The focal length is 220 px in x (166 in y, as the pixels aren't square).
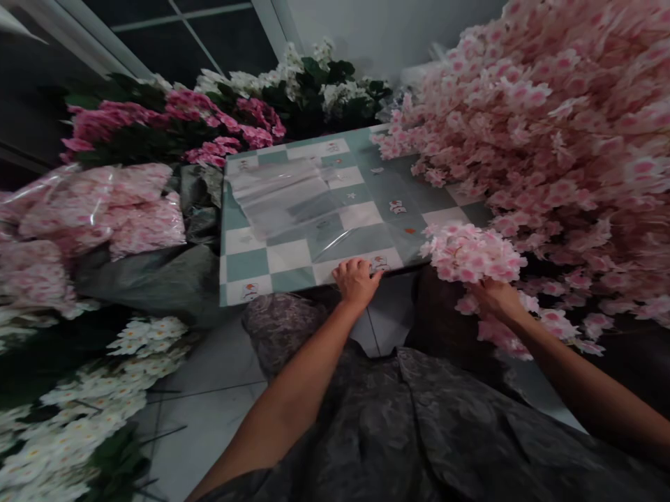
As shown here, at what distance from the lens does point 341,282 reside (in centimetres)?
45.7

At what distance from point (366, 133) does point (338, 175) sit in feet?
0.895

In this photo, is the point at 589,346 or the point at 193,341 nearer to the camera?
the point at 589,346

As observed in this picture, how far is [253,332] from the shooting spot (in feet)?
1.475

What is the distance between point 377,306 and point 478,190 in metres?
0.663

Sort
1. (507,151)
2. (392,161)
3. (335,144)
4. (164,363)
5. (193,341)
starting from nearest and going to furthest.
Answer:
(507,151)
(392,161)
(335,144)
(164,363)
(193,341)

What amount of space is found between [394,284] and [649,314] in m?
0.701

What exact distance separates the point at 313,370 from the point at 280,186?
0.625 m

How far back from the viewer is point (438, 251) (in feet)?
1.160

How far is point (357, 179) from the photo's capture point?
65.9 centimetres

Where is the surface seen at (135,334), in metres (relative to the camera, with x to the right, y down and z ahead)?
(-0.574, 0.329, 0.773)

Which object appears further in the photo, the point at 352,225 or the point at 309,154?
the point at 309,154

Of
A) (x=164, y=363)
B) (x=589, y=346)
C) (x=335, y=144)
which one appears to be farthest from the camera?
(x=164, y=363)

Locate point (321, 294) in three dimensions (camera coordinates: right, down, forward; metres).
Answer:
(-0.046, 0.229, 0.895)

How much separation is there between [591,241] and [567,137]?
0.260 metres

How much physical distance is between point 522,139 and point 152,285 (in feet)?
3.319

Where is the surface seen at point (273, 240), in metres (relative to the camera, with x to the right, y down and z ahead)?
(-0.152, -0.035, 0.612)

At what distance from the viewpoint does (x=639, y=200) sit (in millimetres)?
281

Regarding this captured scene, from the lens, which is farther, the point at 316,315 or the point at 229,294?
the point at 229,294

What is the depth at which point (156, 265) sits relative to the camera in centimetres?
72.8

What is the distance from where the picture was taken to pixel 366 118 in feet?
3.213

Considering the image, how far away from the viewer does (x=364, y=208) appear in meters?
0.590

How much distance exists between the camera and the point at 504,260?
296 mm
